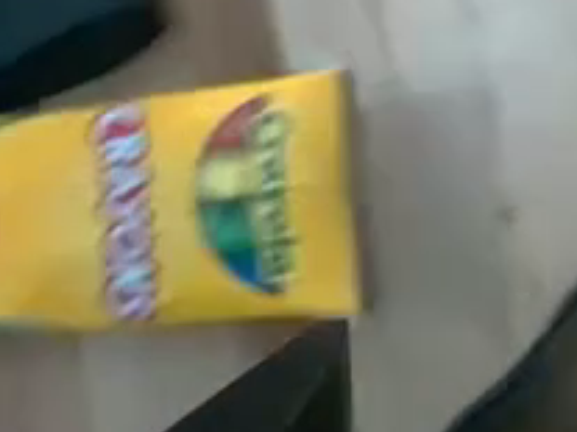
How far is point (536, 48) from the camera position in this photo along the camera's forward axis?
0.142m

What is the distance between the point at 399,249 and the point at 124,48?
0.056 m

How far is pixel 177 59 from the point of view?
0.158 meters

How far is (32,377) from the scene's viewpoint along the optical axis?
6.31 inches

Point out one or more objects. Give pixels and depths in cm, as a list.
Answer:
- yellow crayon packet (68, 238): 14.0 cm

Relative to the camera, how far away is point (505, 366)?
138 mm

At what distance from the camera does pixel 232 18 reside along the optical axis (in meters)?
0.157

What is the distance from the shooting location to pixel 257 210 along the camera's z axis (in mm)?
133

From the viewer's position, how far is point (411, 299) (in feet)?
0.471

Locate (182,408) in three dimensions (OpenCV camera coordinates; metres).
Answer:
(-0.017, 0.032, 0.152)

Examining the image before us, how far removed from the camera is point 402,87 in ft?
0.484

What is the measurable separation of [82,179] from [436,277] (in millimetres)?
56

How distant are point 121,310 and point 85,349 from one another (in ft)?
0.075

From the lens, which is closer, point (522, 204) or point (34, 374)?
point (522, 204)

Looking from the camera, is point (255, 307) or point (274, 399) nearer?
point (274, 399)

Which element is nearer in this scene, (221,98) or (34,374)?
(221,98)

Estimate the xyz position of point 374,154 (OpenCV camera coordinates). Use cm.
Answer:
(1.5, -1.0, 14.8)

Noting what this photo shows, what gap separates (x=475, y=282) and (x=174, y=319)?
4.7 cm
